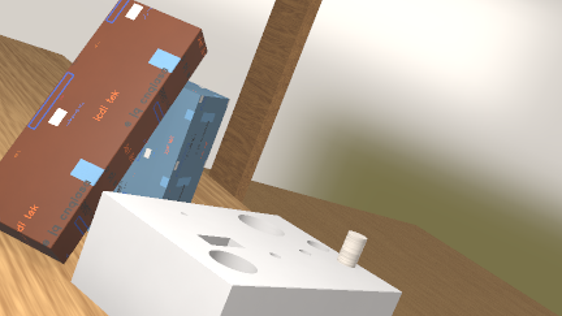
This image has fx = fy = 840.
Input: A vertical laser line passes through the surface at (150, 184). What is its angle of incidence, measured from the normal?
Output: approximately 90°
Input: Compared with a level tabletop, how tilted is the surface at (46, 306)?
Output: approximately 0°
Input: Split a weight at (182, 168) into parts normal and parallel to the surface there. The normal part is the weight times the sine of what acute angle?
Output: approximately 0°
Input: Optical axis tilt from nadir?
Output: approximately 82°
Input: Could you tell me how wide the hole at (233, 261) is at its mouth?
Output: approximately 3.6 cm
